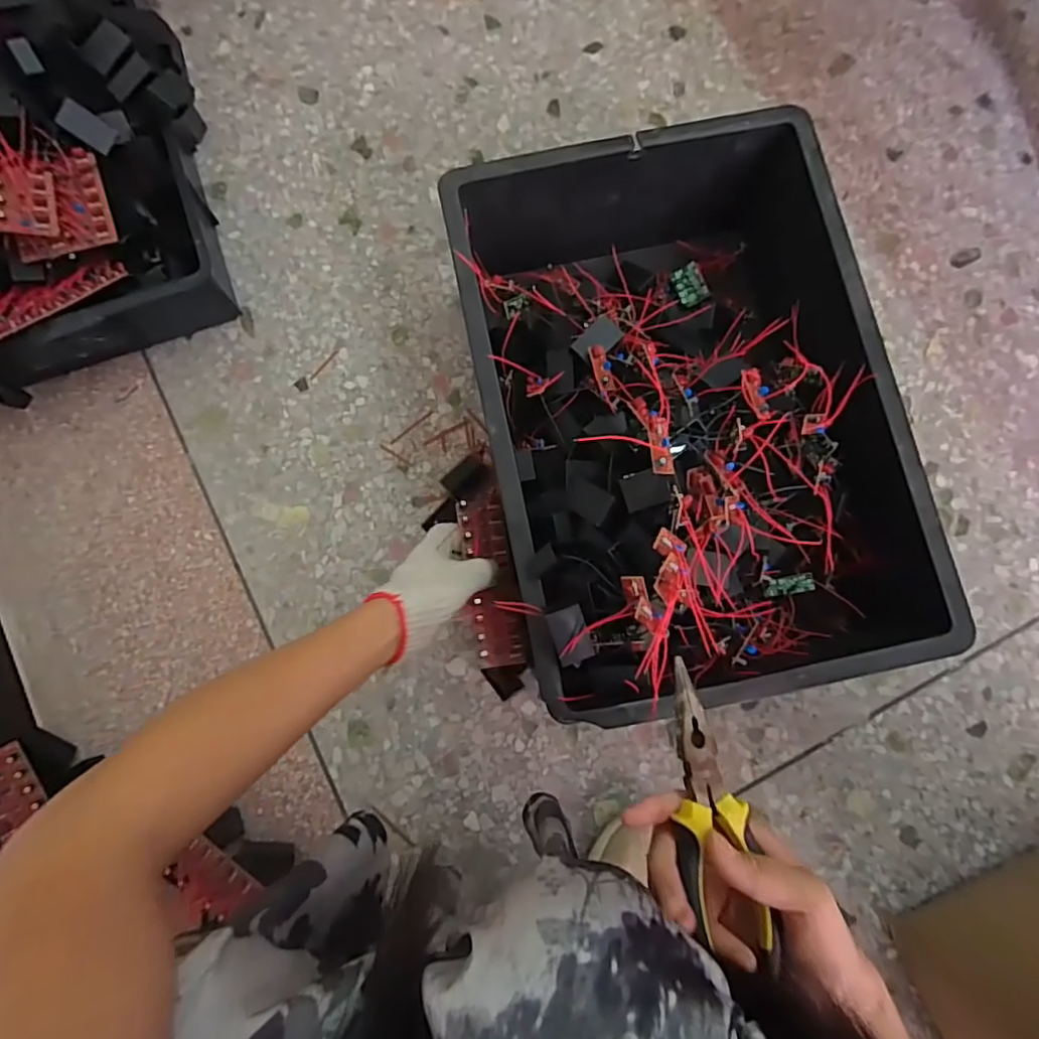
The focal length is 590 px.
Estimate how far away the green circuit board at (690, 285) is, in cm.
68.8
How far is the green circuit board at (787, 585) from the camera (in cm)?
55.6
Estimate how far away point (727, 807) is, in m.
0.32
